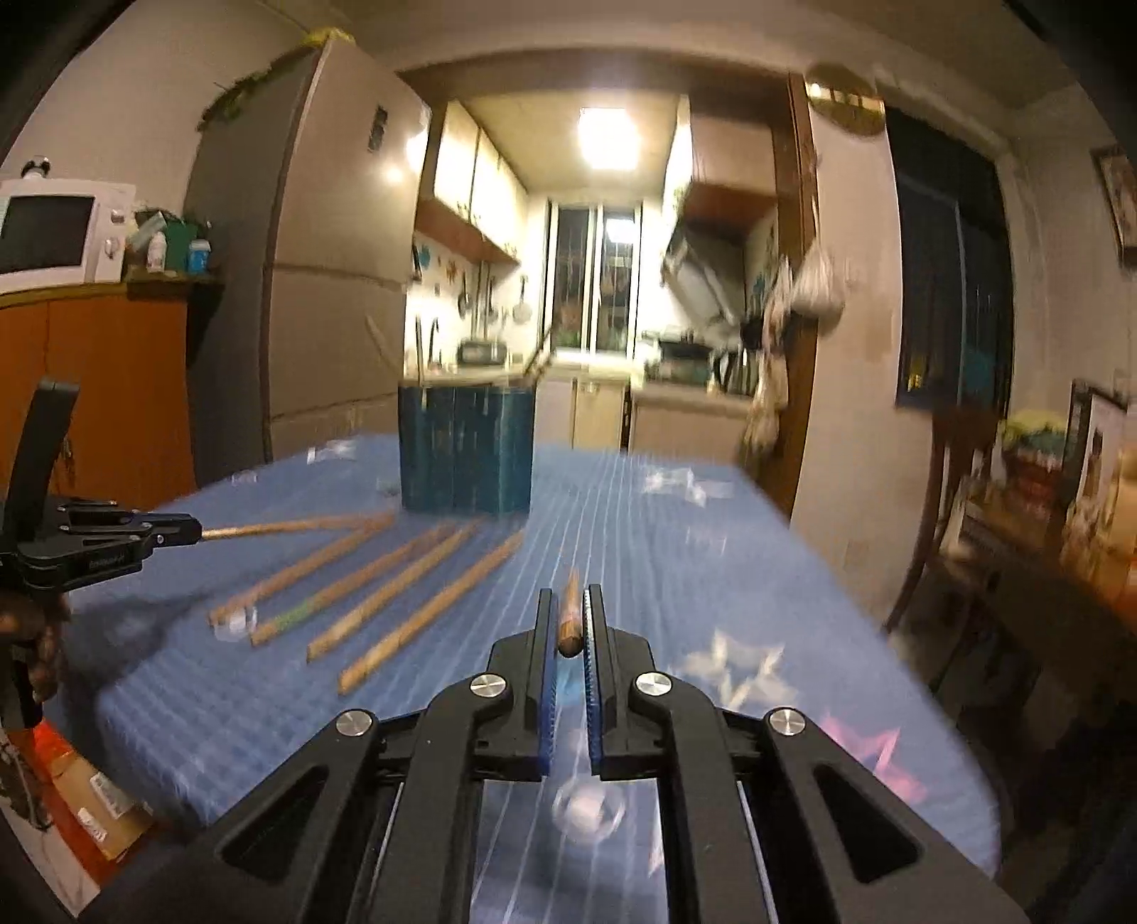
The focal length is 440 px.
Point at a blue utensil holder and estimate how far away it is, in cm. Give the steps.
Location: (463, 438)
Opposite edges: (466, 385), (466, 513)
Span in pixels = 513 − 385 = 128 px
Real span ≈ 13.1 cm
Depth = focal length × real span / span in pixels = 440 × 13.1 / 128 = 45.0 cm
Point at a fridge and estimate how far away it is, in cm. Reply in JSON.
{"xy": [305, 181], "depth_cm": 69.3}
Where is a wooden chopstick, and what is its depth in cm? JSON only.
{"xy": [475, 576], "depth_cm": 32.5}
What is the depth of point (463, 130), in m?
1.73
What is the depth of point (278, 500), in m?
0.45
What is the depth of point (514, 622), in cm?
27.5
